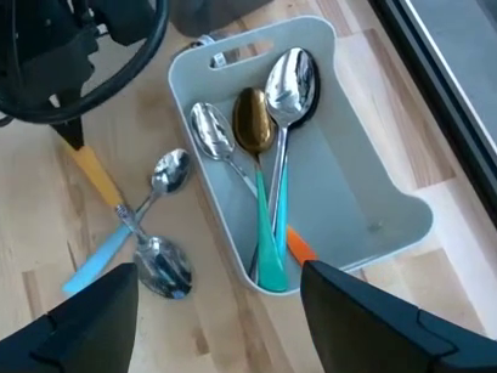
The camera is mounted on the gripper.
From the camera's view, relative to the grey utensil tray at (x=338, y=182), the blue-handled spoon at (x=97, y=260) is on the left.
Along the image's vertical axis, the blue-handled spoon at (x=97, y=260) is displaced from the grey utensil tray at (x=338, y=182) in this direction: down.
